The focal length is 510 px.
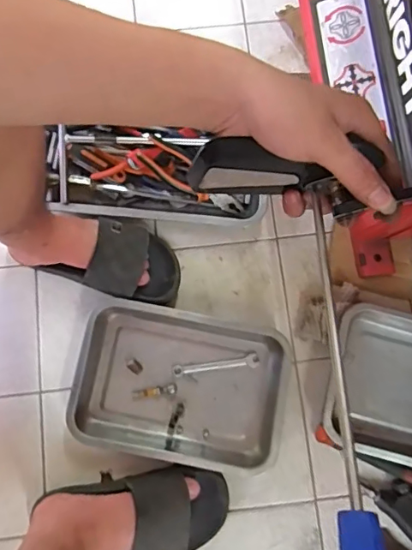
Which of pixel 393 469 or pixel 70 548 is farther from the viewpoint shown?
pixel 393 469

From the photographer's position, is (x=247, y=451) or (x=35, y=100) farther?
(x=247, y=451)

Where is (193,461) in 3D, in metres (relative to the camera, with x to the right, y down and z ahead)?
(-0.020, 0.268, 0.773)

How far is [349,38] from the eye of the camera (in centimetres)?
62.3

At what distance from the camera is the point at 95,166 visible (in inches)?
31.78

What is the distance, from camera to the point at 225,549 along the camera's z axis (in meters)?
0.807

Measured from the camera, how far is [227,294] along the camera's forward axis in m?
0.834

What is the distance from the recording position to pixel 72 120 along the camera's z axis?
31.3 cm

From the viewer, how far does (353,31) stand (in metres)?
0.621

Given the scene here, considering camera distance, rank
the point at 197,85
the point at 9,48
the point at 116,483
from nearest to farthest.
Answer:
the point at 9,48
the point at 197,85
the point at 116,483

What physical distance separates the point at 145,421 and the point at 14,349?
0.235m

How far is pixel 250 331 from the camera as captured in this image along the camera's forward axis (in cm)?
81.1

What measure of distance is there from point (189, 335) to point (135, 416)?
14.9cm

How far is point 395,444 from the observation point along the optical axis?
2.617ft

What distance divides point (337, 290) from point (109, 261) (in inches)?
14.26

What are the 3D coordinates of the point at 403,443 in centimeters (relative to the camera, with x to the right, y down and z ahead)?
(29.3, 24.8, 80.3)

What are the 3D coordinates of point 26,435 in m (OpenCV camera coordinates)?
(-0.277, 0.245, 0.807)

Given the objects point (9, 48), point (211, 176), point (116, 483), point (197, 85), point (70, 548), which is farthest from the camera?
point (116, 483)

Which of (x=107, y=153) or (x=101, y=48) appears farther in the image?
(x=107, y=153)

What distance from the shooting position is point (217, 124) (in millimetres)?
332

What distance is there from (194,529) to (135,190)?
519 mm

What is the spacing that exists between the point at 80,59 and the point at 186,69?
63mm

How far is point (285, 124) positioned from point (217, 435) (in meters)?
0.615
